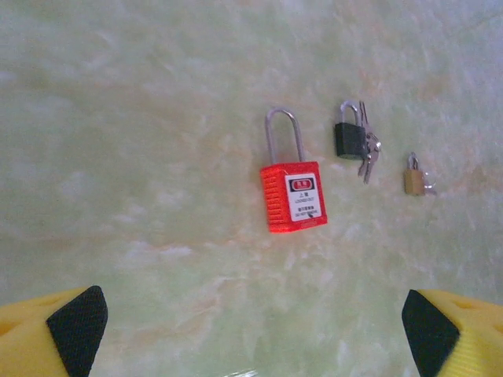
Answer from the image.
Does the width of the padlock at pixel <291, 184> exceed 90 millimetres?
no
Please state how far the silver shackle at pixel <271, 145> has to travel left/right, up/down and forward/back, in directions relative to the camera, to get to the padlock at pixel <291, 184>.
right 12 millimetres, down 28 millimetres, back 19 millimetres
